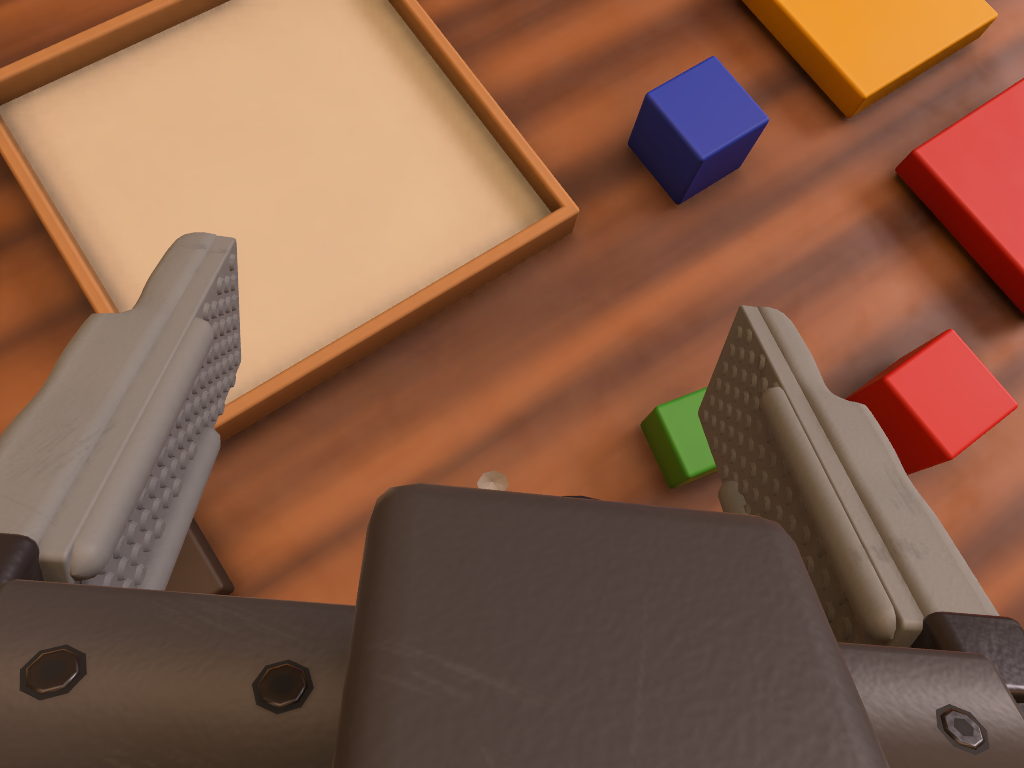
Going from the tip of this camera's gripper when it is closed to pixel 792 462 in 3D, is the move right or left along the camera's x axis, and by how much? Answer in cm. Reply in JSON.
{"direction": "right", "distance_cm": 4.8}

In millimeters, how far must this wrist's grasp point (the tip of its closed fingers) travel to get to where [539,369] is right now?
219

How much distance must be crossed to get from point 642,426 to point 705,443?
35mm

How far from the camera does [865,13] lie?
16.83 inches

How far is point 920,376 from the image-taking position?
34.5 cm

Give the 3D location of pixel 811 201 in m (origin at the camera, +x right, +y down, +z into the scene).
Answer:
(0.156, -0.095, 0.416)

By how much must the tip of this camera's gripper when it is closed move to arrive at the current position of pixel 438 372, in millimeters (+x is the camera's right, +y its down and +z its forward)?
(-29, 5, 214)

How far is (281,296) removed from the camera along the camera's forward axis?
368mm

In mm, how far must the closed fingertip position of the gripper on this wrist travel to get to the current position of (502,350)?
220

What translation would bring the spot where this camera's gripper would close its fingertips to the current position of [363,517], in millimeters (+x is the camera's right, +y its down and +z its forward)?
(-60, 69, 191)

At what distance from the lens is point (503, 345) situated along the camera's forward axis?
1.242ft

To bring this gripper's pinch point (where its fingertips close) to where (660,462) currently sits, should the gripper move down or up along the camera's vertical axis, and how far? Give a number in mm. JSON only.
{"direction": "down", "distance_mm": 46}

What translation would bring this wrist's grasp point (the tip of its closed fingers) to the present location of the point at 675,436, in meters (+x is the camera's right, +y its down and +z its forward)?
(0.075, 0.033, 0.182)

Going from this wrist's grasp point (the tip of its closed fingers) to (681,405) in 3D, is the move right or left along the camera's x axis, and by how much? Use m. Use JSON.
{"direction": "right", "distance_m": 0.078}

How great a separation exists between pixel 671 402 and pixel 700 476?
37 millimetres

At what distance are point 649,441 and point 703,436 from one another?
0.031 metres

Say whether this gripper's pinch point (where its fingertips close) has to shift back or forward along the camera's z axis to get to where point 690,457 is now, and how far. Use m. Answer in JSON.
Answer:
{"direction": "forward", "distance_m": 0.180}

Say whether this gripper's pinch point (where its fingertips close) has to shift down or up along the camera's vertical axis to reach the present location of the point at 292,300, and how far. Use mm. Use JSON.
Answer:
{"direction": "up", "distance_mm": 28}

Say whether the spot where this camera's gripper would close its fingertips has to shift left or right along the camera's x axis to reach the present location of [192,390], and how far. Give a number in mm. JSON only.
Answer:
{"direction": "left", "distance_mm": 45}

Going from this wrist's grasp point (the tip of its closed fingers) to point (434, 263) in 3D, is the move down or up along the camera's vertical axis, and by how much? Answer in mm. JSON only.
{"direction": "up", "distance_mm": 47}
